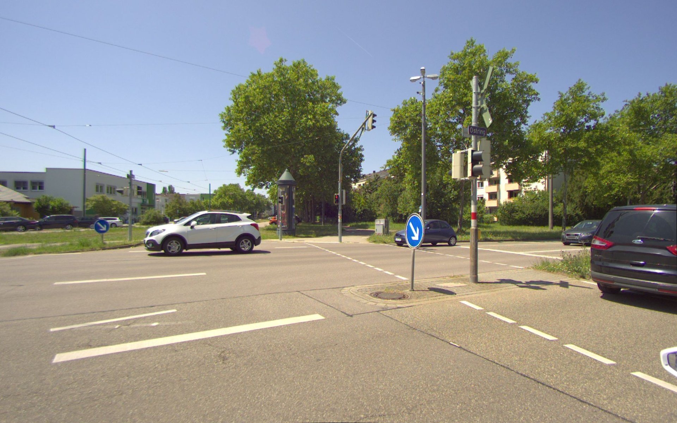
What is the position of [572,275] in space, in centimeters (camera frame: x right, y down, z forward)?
(388, 98, 583)

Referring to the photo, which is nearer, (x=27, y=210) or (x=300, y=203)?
(x=27, y=210)

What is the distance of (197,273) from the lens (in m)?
8.06

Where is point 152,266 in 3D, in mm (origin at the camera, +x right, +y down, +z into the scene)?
(-4895, 1314, 9012)

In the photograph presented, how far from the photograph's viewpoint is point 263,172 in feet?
121

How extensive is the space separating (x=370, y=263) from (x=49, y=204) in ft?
178

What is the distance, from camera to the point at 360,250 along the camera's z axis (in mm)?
13543

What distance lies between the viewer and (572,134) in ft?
93.9

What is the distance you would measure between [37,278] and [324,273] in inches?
238

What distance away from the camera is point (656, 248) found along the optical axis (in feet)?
16.5

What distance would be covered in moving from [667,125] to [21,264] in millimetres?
53830

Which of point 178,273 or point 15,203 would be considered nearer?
point 178,273

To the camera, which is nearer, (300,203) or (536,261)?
(536,261)

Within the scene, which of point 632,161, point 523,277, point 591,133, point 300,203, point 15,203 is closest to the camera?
point 523,277

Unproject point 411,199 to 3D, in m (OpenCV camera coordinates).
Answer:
(9.23, -1.83, 45.67)

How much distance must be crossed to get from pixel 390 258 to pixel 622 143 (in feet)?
120

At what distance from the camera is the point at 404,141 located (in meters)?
26.7

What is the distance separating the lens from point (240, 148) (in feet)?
109

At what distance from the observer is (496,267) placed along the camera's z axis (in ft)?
29.3

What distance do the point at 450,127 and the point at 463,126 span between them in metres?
0.26

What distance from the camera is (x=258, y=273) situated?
321 inches

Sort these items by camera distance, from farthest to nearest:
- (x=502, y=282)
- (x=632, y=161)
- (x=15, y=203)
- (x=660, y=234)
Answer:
(x=15, y=203)
(x=632, y=161)
(x=502, y=282)
(x=660, y=234)

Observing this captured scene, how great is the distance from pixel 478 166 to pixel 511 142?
22451 mm
